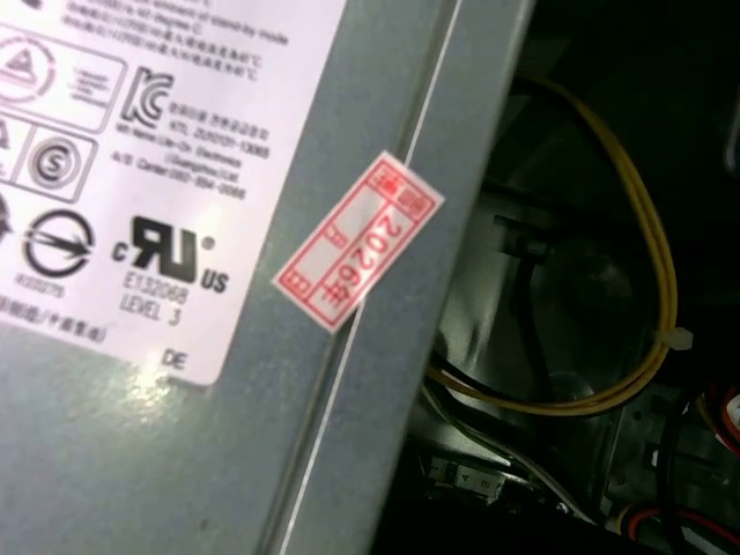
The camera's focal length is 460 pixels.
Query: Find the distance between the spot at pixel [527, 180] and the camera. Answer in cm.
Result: ~17.5cm
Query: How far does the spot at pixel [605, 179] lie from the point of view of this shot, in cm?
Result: ~15.2cm
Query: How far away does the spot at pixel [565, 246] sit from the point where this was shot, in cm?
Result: ~19.7cm
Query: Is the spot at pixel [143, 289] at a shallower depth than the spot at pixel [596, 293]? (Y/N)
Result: Y
